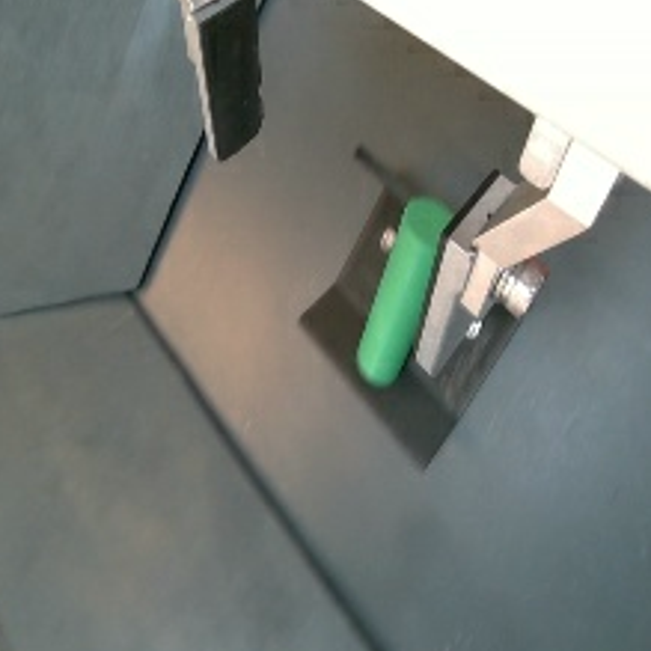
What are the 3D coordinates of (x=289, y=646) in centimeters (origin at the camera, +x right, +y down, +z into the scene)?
(-2.7, 18.2, 35.0)

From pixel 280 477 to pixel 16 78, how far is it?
1.113 feet

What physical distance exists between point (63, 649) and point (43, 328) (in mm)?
224

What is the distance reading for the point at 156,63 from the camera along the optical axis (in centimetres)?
38.9

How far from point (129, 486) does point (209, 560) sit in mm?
85

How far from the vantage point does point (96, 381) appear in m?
0.423

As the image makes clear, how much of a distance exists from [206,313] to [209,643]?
20.7 cm

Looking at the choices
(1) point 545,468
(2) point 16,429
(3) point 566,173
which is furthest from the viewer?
(2) point 16,429

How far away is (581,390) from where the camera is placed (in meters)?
0.300

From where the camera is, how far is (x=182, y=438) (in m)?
0.409

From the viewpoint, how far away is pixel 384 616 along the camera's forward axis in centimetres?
36.0

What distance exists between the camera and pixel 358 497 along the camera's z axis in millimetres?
367

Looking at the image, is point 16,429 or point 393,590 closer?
point 393,590

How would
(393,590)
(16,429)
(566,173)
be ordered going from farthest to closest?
(16,429), (393,590), (566,173)

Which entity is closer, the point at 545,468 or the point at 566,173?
the point at 566,173

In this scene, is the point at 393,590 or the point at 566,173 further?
the point at 393,590

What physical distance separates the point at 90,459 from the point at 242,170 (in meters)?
0.231

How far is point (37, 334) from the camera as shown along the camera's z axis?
17.25 inches

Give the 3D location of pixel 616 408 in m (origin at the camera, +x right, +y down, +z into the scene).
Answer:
(0.179, 0.038, 0.293)

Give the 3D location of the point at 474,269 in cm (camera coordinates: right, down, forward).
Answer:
(3.4, -1.0, 10.8)

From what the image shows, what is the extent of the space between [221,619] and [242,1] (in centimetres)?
33.0

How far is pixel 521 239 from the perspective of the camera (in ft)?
0.329

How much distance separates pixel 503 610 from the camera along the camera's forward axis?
0.323 meters
